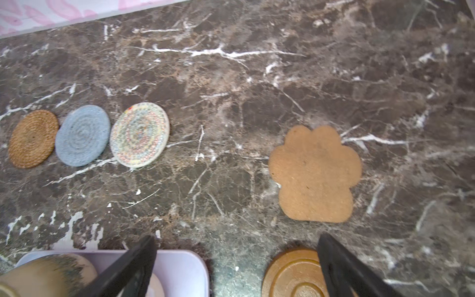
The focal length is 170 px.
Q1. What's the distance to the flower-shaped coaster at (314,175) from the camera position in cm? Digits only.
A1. 22.4

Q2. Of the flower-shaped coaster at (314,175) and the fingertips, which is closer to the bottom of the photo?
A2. the fingertips

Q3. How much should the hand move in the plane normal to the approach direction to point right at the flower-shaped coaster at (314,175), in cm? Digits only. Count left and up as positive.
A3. [-10.8, -4.4]

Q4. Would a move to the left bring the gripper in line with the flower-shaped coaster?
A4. no

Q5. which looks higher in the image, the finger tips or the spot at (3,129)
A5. the spot at (3,129)

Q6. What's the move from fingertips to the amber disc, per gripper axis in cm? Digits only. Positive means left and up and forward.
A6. [-7.1, -13.1, 5.3]

